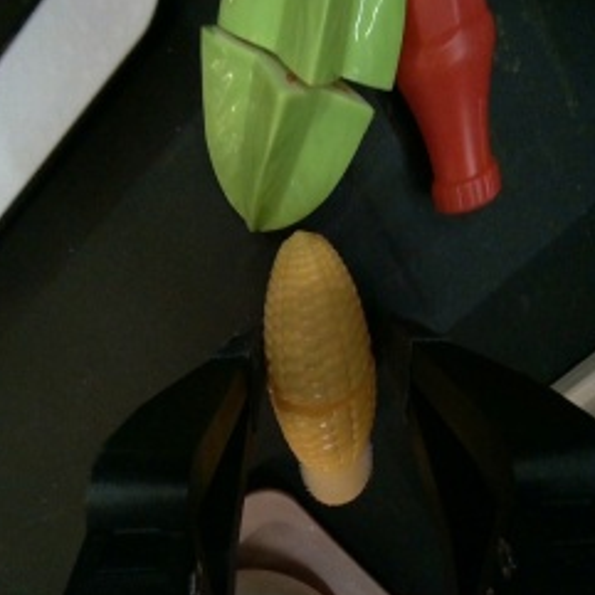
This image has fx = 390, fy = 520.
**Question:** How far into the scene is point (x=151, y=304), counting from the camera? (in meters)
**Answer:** around 0.158m

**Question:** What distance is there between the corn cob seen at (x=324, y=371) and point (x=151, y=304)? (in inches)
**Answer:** around 3.0in

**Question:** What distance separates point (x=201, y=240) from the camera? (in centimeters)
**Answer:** around 15.1cm

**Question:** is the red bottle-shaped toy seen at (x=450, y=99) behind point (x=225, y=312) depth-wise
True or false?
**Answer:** false

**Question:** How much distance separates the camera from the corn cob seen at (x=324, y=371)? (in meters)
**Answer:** around 0.127m

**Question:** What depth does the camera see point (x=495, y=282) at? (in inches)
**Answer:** around 6.1in

